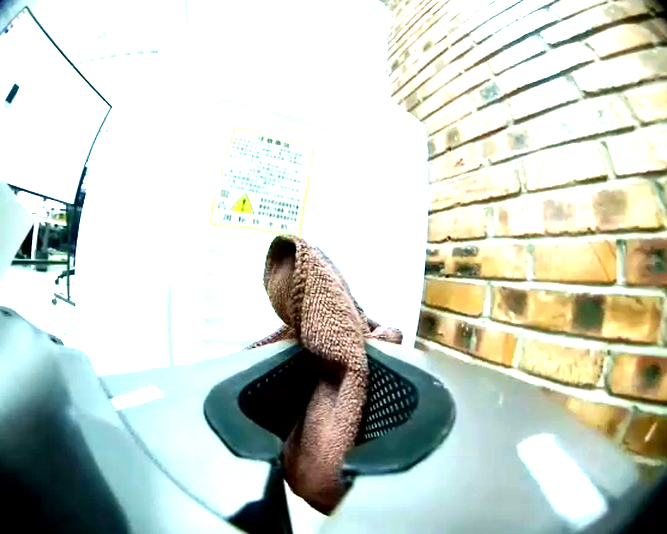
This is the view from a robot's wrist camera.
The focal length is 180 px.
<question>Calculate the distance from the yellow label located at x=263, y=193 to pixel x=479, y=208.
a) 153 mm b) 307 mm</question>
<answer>b) 307 mm</answer>
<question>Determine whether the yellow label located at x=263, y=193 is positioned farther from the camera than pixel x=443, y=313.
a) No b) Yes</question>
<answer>a) No</answer>
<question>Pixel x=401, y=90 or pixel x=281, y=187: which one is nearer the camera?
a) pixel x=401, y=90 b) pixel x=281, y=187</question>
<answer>b) pixel x=281, y=187</answer>
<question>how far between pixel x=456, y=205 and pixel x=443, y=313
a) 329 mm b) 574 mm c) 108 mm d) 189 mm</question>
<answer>d) 189 mm</answer>
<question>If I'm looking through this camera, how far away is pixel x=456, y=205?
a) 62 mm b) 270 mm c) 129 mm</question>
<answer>b) 270 mm</answer>
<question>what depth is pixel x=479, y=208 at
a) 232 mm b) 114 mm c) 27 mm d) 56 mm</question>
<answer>a) 232 mm</answer>
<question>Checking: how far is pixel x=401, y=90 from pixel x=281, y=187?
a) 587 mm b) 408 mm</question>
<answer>a) 587 mm</answer>
